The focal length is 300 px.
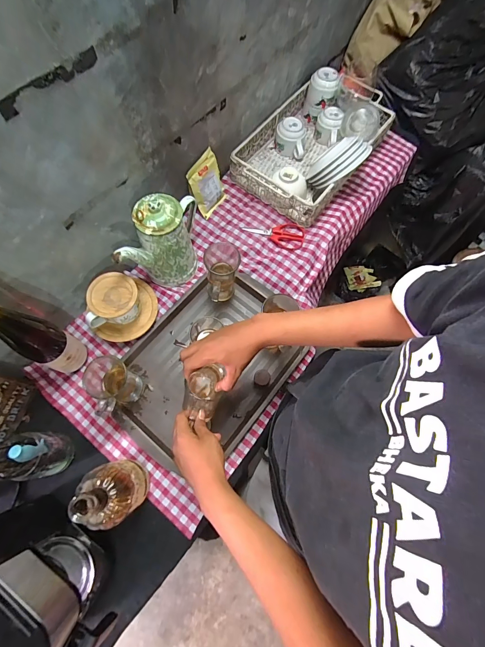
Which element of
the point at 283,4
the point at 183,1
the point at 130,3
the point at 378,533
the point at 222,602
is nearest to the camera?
the point at 378,533

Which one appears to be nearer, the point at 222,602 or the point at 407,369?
the point at 407,369

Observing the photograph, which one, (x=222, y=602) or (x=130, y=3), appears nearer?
(x=130, y=3)

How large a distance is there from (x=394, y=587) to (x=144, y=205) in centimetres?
59.8

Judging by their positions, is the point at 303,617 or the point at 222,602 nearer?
the point at 303,617

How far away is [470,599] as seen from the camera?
0.513ft

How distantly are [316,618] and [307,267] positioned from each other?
608mm

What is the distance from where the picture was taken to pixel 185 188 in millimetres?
706

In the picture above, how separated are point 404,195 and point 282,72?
546 mm

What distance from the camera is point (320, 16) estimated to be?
72.8 centimetres

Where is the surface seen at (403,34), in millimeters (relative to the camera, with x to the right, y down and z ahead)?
(469, -850, 894)

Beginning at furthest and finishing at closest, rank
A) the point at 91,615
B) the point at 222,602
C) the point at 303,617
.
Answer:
1. the point at 222,602
2. the point at 91,615
3. the point at 303,617

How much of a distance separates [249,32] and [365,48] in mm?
565

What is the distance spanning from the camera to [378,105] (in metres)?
0.824

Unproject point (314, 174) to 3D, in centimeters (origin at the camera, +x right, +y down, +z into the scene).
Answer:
(17.5, -37.3, 75.6)

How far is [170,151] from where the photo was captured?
598mm

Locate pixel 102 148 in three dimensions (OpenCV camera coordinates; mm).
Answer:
(-223, -278, 466)

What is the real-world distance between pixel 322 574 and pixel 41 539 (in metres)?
0.450

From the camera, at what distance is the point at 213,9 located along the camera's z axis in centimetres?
47.2

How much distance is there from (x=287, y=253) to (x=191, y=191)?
0.273m

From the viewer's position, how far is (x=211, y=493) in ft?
1.369

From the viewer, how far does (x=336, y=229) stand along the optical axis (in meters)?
0.756

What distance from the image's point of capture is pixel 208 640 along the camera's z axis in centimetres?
103.9
